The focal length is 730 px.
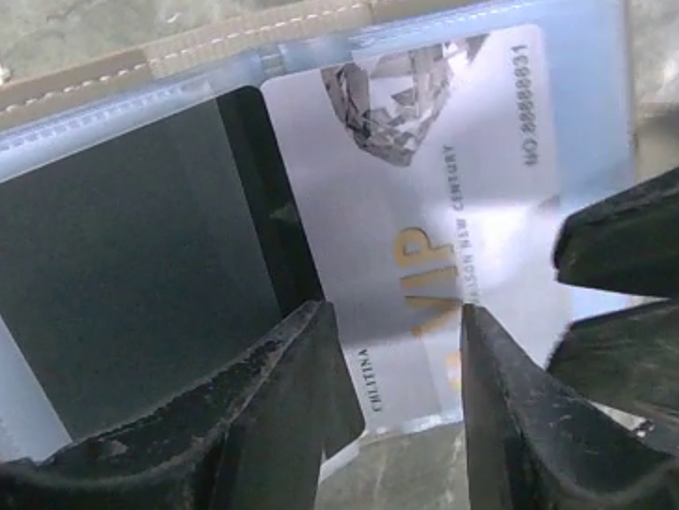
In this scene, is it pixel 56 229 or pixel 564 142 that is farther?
pixel 564 142

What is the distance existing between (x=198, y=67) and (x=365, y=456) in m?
0.105

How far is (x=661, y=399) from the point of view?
10.8 centimetres

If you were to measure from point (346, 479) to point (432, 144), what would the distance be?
9.2 cm

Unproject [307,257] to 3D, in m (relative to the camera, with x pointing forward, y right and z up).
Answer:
(0.148, -0.006, -0.001)

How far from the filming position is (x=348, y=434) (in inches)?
6.76

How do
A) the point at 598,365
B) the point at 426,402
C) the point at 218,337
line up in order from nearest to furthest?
1. the point at 598,365
2. the point at 218,337
3. the point at 426,402

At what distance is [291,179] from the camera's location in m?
0.140

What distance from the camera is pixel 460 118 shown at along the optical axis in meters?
0.139

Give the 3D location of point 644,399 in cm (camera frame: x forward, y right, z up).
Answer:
(10.9, 4.7, -2.3)

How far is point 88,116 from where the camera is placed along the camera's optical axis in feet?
0.403

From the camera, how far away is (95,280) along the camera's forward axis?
127mm

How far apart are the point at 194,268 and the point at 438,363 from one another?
62mm

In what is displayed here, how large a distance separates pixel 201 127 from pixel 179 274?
0.027m

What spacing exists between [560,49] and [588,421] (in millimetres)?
79

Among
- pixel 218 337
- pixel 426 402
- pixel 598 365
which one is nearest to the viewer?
pixel 598 365

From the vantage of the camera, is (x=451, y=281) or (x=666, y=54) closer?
(x=451, y=281)

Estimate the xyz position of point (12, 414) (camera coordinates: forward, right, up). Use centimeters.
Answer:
(13.2, -5.5, -2.7)

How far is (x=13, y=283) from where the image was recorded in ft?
0.398

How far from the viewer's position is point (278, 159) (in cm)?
13.7

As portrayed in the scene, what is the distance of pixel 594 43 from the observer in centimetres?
13.7

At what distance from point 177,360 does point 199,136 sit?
4.2 centimetres
